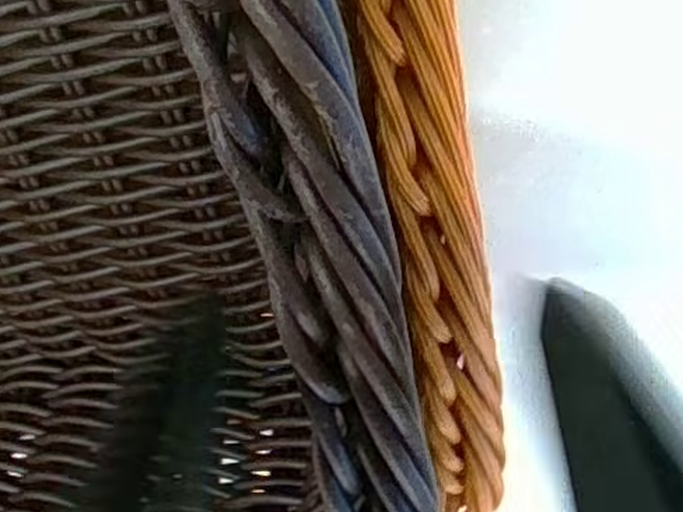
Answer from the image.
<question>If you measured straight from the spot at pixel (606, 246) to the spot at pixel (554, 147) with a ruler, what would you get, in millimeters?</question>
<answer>~40 mm</answer>
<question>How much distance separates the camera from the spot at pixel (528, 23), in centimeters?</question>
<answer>Somewhere near 29.7 cm.</answer>
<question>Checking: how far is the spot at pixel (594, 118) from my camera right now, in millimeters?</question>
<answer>Maybe 304 mm.</answer>
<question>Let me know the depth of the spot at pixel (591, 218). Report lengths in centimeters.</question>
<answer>Somewhere near 31.7 cm.</answer>
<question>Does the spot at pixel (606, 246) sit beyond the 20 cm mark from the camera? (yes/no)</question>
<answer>Yes</answer>
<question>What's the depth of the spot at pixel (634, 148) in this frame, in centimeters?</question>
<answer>About 30.5 cm from the camera.</answer>
